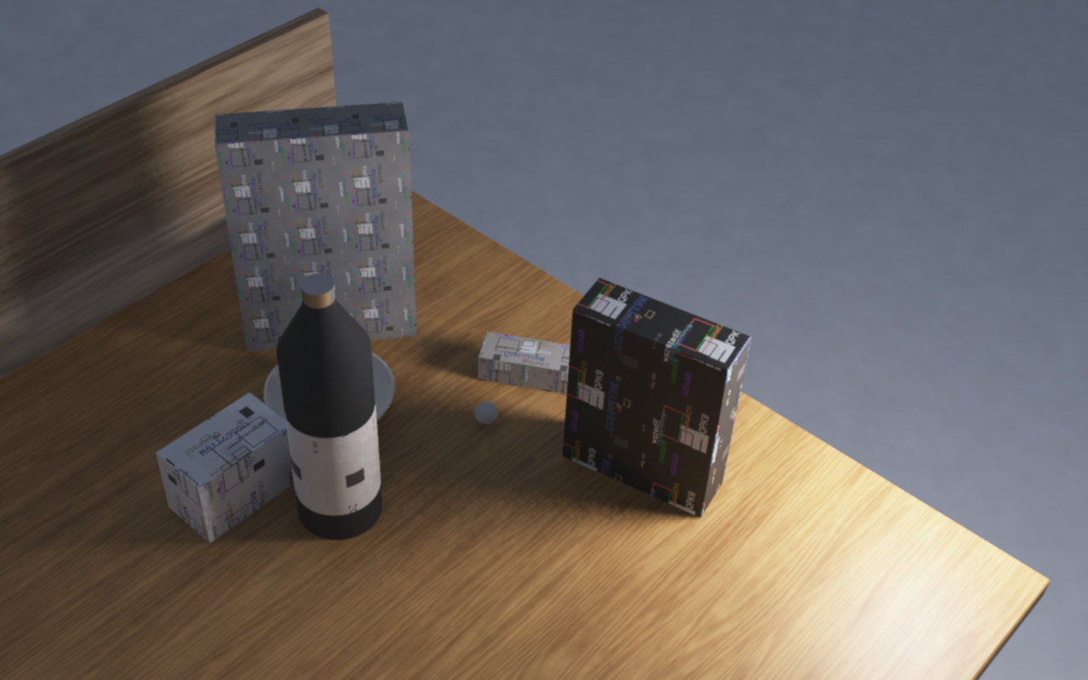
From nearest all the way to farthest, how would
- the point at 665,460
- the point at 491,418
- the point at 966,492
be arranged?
the point at 665,460
the point at 491,418
the point at 966,492

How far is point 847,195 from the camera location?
3.000 meters

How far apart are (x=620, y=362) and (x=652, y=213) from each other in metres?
1.614

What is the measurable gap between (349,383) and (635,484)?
1.190 ft

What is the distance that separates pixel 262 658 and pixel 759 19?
2.671 meters

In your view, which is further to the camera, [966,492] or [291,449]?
[966,492]

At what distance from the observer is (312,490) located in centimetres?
134.0

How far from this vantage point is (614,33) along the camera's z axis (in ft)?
11.379

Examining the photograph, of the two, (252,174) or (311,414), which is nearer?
(311,414)

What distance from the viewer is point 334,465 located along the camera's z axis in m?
1.309

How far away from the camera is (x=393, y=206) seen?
4.843 ft

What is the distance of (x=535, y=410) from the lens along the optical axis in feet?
5.029

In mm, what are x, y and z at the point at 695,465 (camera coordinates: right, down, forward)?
(156, 129, 1381)

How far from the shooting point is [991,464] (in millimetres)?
2427

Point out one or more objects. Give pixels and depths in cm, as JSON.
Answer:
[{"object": "ball", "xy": [486, 413], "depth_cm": 149.7}]

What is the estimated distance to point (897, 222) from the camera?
293.5 cm

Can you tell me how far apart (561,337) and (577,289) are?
1.116 metres

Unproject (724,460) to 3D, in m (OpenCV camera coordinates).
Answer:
(0.191, 0.127, 1.426)
